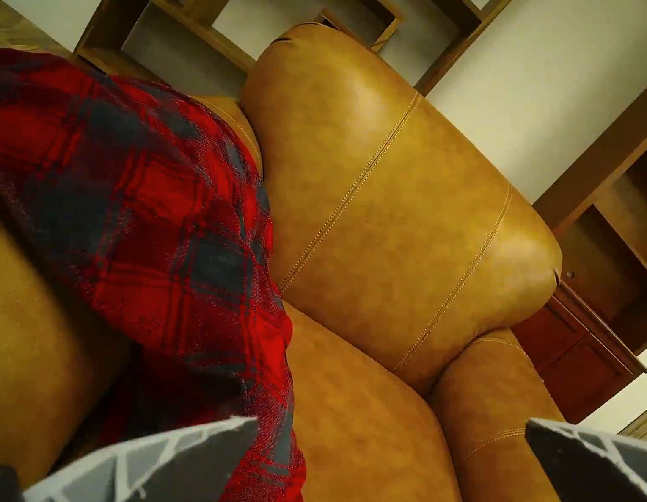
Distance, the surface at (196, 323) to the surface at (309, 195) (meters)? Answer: about 0.513 m
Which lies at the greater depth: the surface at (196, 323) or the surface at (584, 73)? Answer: the surface at (584, 73)
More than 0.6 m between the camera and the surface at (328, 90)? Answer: yes
